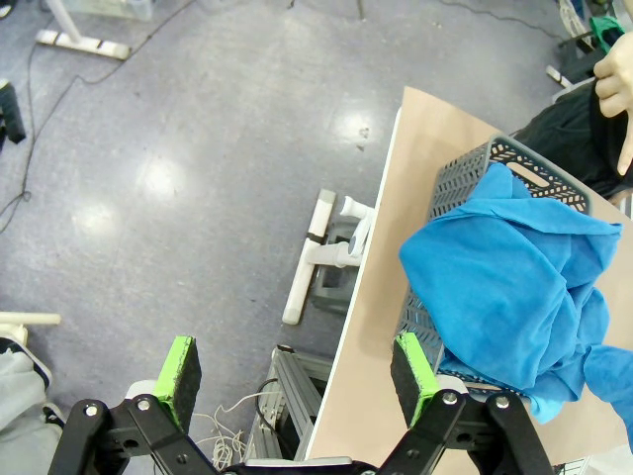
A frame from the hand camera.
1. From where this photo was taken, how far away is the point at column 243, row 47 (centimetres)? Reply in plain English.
The estimated depth of the point at column 243, row 47 from the camera is 129 cm.
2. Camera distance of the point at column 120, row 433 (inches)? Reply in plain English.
The distance from the camera to the point at column 120, row 433 is 3 in.
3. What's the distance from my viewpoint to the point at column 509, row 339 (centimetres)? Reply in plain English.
The distance from the camera to the point at column 509, row 339 is 30 cm.
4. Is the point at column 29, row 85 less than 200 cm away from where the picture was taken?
Yes
